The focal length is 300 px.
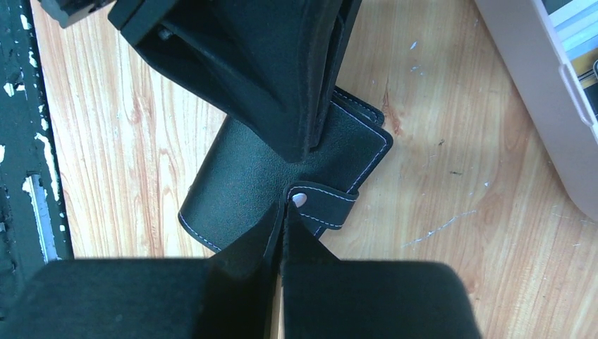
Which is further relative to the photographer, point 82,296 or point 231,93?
point 231,93

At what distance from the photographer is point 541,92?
0.407 feet

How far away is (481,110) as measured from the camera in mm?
152

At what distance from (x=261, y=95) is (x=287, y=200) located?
0.179ft

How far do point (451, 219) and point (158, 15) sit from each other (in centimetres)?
16.8

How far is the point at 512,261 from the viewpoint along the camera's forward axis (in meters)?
0.170

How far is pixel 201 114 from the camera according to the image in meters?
0.173

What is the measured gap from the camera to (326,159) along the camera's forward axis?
147 millimetres

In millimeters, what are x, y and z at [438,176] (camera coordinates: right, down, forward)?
(77, 5, 164)

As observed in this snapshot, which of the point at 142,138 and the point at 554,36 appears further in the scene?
the point at 142,138

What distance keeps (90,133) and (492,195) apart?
236 mm

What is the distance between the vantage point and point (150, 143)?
182 millimetres

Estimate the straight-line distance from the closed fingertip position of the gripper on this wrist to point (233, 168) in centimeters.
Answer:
3.3

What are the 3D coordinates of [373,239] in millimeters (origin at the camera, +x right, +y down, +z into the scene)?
(45, 42, 178)

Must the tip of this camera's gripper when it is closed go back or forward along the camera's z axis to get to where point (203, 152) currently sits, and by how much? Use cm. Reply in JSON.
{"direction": "forward", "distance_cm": 2.9}

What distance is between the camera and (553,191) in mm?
158

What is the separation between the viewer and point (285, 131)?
0.387 ft

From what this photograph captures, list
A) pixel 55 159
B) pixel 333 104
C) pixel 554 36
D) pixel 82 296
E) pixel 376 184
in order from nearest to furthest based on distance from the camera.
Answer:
1. pixel 82 296
2. pixel 554 36
3. pixel 333 104
4. pixel 376 184
5. pixel 55 159

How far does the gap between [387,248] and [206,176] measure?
4.38 inches

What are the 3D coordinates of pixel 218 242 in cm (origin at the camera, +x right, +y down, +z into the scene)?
(-4.2, 4.1, 16.4)

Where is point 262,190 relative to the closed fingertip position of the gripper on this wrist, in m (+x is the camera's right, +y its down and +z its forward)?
(-0.011, -0.008, 0.006)

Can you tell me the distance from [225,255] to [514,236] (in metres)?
0.165

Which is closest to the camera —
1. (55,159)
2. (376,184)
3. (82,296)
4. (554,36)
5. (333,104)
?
(82,296)

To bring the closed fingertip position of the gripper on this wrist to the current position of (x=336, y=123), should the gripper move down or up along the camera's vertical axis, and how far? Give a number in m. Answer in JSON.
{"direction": "up", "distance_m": 0.040}

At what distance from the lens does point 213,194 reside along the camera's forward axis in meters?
0.159

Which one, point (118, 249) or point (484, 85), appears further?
point (118, 249)

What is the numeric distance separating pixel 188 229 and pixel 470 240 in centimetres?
15.7
